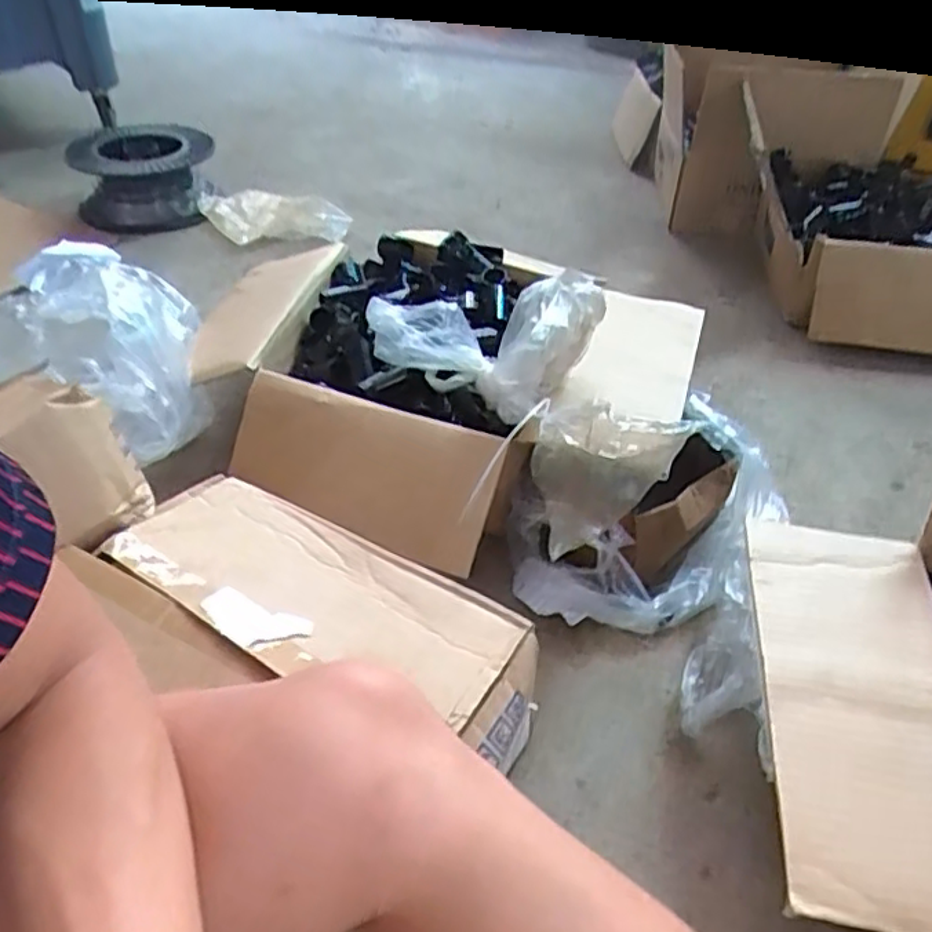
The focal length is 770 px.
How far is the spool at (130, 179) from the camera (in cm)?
142.2
